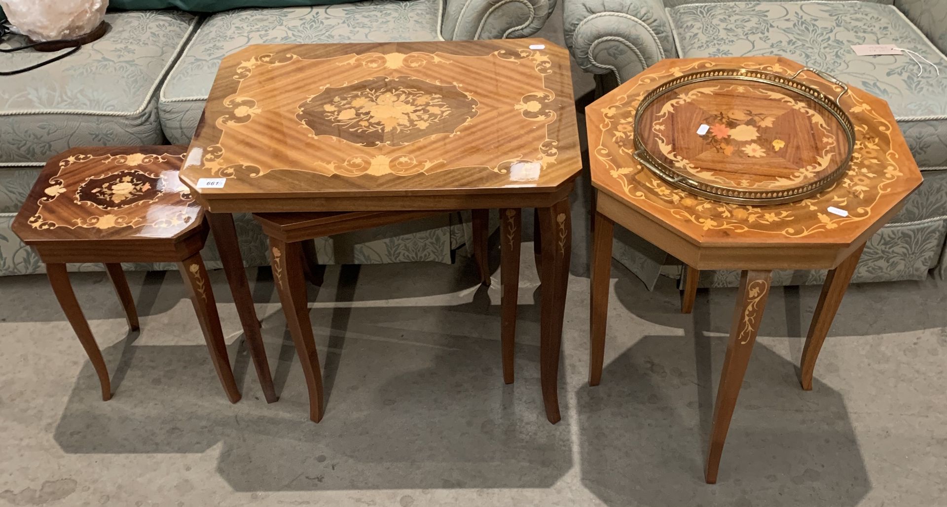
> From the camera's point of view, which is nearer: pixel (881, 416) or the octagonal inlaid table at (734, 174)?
the octagonal inlaid table at (734, 174)
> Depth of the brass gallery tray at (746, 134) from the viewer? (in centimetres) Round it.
173 cm
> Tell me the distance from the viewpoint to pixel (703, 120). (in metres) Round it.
1.76 m
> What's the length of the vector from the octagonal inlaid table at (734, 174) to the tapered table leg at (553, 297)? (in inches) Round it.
14 in
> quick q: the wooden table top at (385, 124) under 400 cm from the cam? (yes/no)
yes
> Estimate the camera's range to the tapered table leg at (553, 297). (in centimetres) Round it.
184 cm
